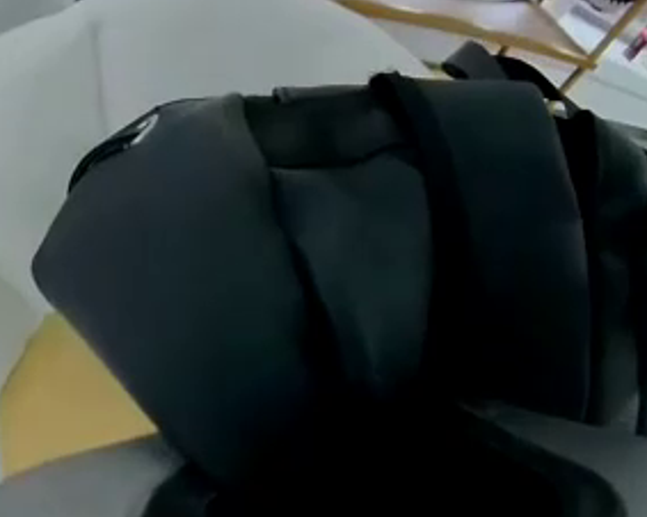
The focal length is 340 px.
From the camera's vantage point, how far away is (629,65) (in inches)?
37.96

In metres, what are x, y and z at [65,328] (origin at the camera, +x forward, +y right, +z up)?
(0.371, -0.309, -0.087)

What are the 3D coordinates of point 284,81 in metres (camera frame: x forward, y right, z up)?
(0.348, -0.046, 0.192)

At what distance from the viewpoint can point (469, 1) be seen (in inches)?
20.52

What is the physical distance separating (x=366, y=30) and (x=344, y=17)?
0.033 metres

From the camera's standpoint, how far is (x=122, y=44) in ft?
0.944

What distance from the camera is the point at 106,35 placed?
0.279 metres

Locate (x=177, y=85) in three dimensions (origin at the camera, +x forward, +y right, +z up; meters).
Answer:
(0.322, -0.155, 0.174)

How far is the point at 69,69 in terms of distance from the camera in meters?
0.273

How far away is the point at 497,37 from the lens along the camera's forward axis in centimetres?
45.8

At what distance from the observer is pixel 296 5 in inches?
12.53

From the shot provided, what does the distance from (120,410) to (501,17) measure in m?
0.864

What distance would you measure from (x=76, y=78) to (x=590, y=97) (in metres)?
1.650

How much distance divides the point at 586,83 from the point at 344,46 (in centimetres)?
127.2

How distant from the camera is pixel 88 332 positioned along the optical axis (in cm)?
7.7

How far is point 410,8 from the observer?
1.337 feet
